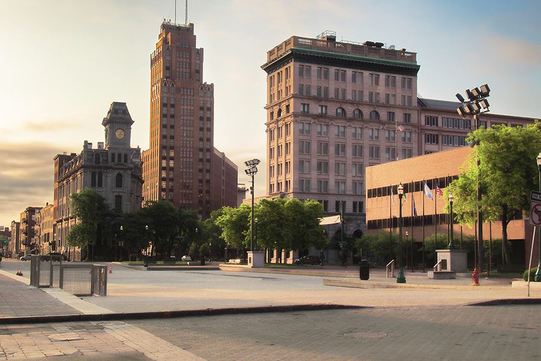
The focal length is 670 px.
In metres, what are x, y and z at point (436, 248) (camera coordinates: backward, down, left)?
(-79.25, 8.08, -19.69)

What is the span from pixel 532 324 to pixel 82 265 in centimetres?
1537

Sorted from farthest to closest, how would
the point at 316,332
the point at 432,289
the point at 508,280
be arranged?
the point at 508,280, the point at 432,289, the point at 316,332

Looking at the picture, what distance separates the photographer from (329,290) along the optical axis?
3094cm

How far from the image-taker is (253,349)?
12.2 meters

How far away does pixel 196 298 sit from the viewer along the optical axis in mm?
24203

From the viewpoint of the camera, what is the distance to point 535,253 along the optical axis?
7125cm

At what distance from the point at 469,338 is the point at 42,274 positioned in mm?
19719

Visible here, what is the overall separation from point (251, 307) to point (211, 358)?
7796 mm

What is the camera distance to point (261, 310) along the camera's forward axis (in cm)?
1903

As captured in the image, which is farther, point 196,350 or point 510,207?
point 510,207

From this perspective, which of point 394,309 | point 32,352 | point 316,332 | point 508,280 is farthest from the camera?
point 508,280

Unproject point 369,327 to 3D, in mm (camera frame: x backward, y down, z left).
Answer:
(-15500, 3392, -2305)

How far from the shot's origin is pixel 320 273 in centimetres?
5444

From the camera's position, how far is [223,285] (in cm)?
3612

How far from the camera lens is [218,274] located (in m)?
57.9

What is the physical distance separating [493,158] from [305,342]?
139 feet

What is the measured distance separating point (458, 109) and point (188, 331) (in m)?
42.1

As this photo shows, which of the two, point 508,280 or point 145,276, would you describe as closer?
point 508,280

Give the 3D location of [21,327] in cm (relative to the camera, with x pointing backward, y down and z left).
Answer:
(-1537, 336, 572)

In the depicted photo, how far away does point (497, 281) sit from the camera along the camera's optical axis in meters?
41.0

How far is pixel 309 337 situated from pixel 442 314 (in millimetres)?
6073

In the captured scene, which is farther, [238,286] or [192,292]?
[238,286]
